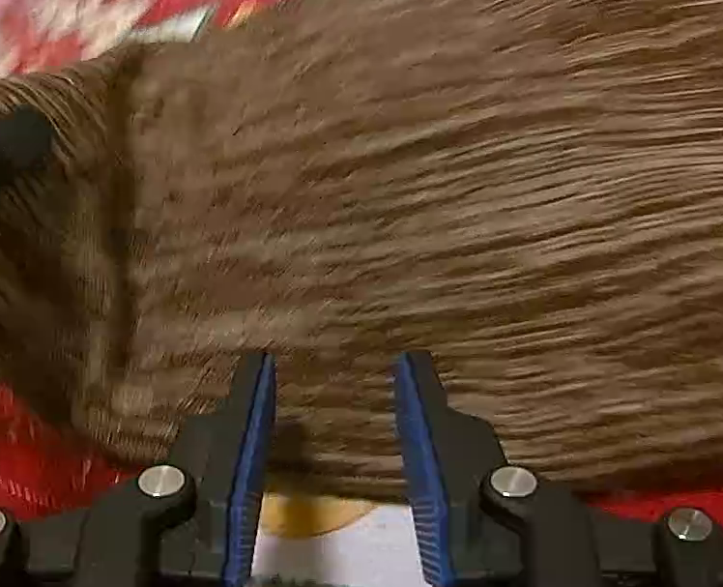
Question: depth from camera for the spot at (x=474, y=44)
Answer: 182 millimeters

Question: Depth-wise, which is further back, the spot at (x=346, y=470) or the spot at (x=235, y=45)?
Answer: the spot at (x=235, y=45)

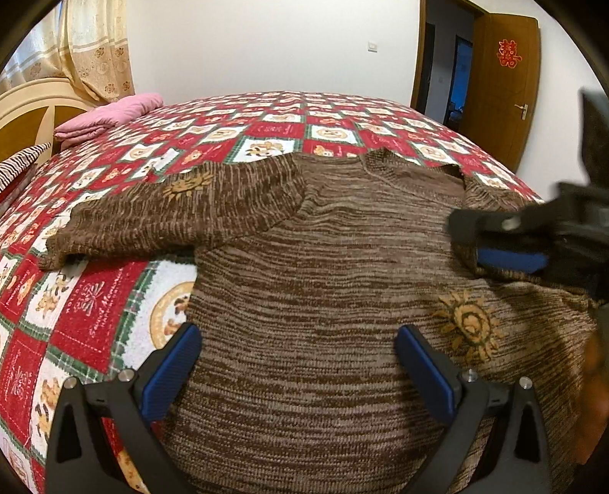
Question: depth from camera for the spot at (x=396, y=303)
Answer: 115 millimeters

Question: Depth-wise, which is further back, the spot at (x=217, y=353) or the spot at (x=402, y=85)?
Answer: the spot at (x=402, y=85)

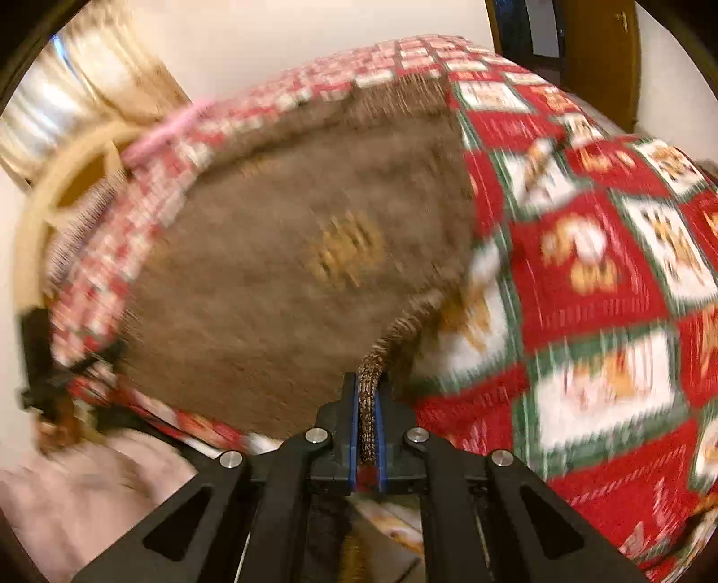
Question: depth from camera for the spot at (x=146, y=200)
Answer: 529 millimeters

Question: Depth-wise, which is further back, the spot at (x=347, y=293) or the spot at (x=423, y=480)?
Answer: the spot at (x=347, y=293)

